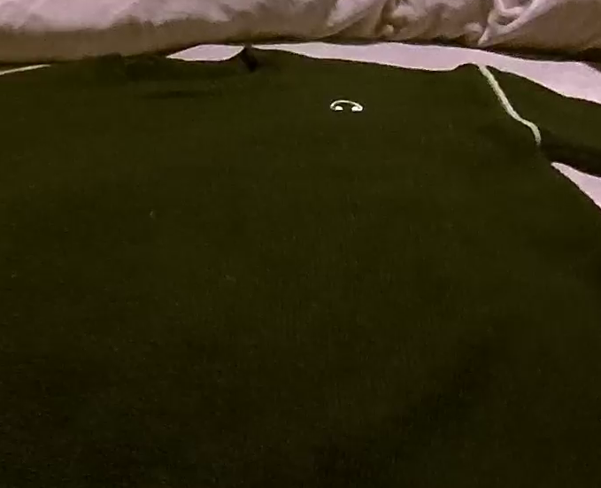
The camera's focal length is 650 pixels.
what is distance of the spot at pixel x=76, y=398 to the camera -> The depth is 25.2 centimeters.
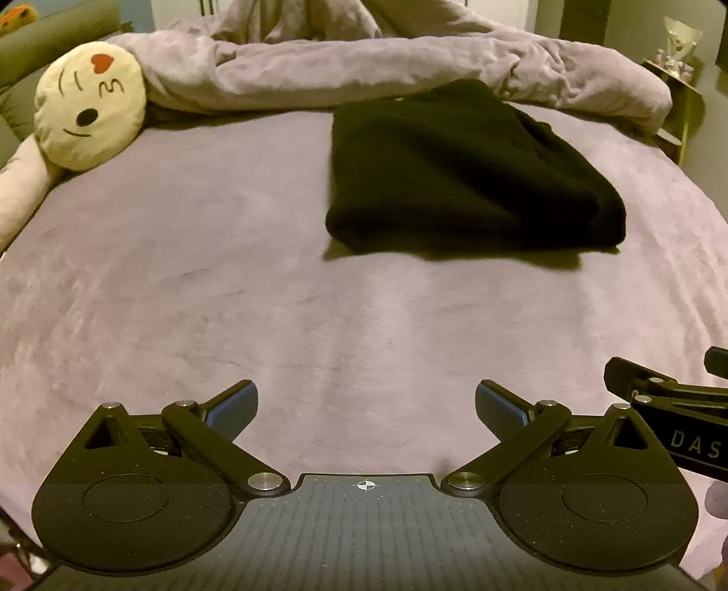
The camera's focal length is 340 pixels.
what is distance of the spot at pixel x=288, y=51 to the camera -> The depth is 52.8 centimeters.
